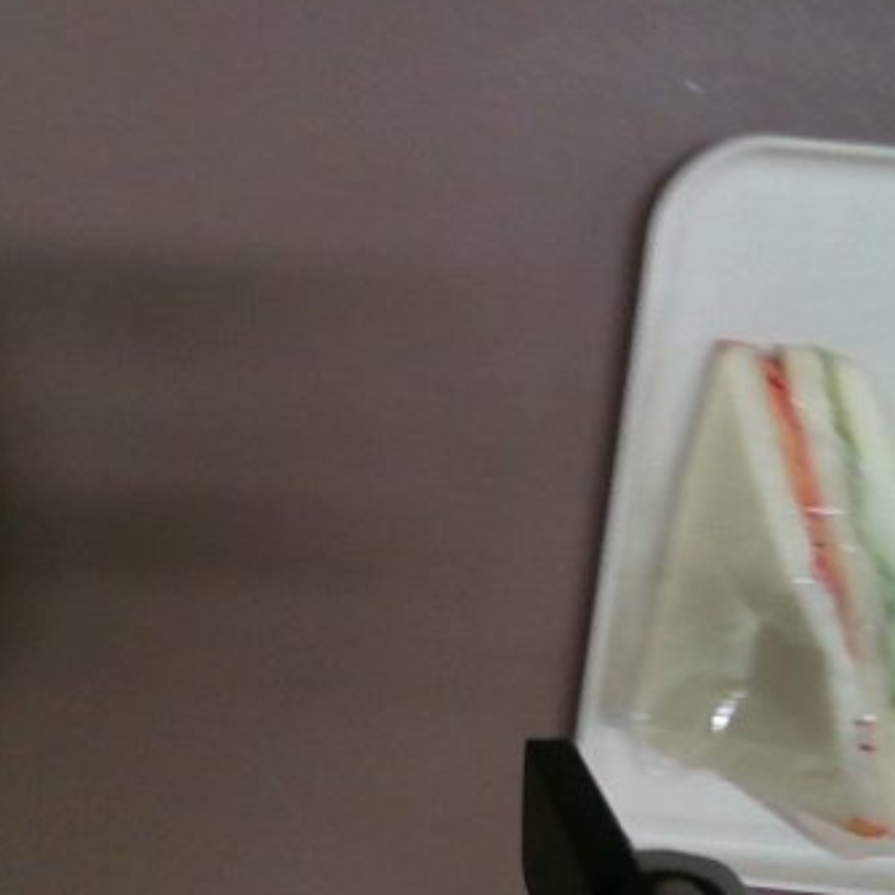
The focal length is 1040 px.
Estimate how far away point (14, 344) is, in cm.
36.0
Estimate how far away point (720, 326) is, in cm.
34.1
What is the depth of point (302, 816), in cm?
39.6
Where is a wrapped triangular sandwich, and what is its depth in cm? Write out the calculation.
Pixel: (811, 595)
Opposite edges: (709, 367), (812, 838)
Apparent size = √((812 - 709)² + (838 - 367)²) = 482 px
Physical size ≈ 15.3 cm
Distance = focal length · physical size / apparent size = 1040 · 15.3 / 482 = 33.0 cm
